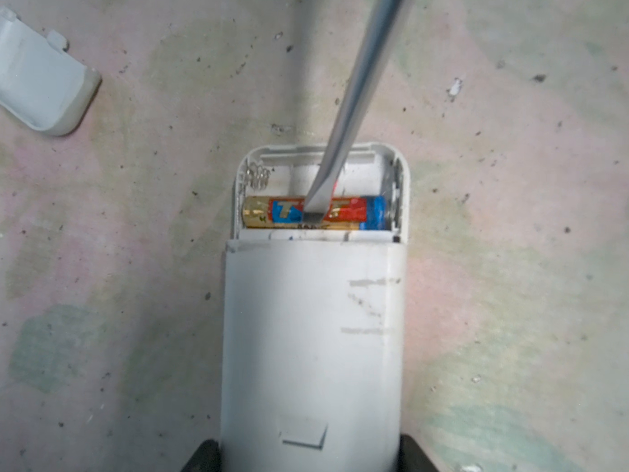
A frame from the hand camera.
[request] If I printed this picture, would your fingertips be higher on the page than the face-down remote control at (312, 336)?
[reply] No.
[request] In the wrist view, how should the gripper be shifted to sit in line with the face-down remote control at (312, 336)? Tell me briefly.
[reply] Roughly 0.3 cm to the right and 3.6 cm up.
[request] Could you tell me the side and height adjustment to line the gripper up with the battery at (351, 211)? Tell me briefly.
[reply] About 1.5 cm to the right and 6.4 cm up.
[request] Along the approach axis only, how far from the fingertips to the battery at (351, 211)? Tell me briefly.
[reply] Something like 2.4 cm.
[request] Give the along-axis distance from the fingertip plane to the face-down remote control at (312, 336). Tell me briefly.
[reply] Roughly 0.6 cm ahead of the tips.
